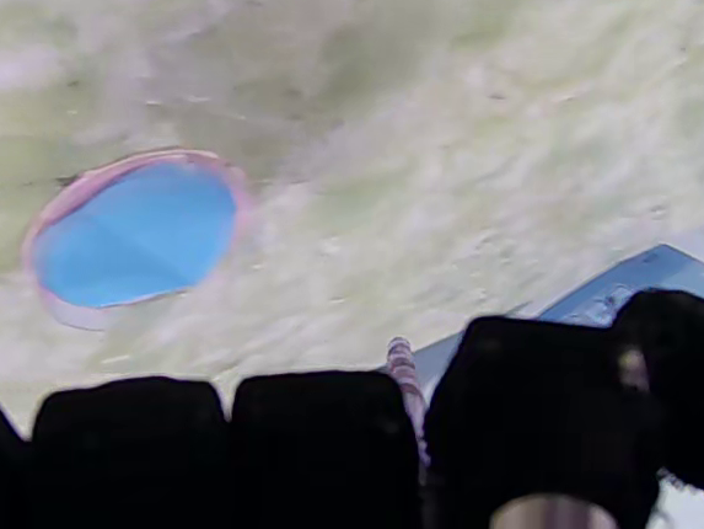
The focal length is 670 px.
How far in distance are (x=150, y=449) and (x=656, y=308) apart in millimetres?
85

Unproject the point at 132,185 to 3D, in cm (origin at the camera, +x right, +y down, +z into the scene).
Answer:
(-7.6, -2.7, 22.8)

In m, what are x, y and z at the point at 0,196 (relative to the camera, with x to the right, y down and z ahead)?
(-0.110, -0.021, 0.202)

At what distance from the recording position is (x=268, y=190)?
273mm

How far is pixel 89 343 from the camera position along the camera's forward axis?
29.5 cm

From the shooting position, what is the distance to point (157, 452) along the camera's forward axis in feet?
0.262

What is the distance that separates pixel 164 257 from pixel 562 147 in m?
0.236

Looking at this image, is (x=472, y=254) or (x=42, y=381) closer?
(x=42, y=381)

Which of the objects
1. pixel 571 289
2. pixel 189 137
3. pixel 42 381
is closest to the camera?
pixel 189 137

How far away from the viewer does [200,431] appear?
0.272 ft

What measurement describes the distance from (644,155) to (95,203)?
376mm

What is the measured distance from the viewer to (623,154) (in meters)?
0.444

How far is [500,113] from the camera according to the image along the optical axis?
1.058 feet

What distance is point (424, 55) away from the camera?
0.259 metres

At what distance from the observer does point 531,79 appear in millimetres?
312

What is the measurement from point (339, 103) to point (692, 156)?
1.217 ft

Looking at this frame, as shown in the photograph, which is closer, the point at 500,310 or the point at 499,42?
the point at 499,42

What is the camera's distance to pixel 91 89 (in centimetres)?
18.9

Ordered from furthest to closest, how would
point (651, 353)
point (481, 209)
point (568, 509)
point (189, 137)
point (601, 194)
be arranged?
point (601, 194)
point (481, 209)
point (189, 137)
point (651, 353)
point (568, 509)

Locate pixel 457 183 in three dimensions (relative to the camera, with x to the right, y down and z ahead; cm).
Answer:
(5.4, -4.2, 35.8)

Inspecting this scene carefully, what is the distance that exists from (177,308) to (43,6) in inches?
6.66

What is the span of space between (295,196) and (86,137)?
103 millimetres
